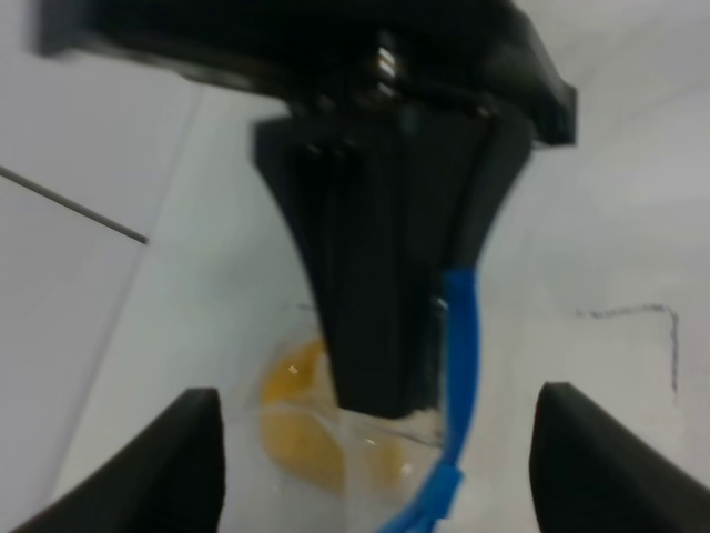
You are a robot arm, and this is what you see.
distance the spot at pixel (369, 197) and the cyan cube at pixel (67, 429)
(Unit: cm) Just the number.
not visible

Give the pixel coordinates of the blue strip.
(460, 355)

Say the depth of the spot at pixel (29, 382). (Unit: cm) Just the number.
58.6

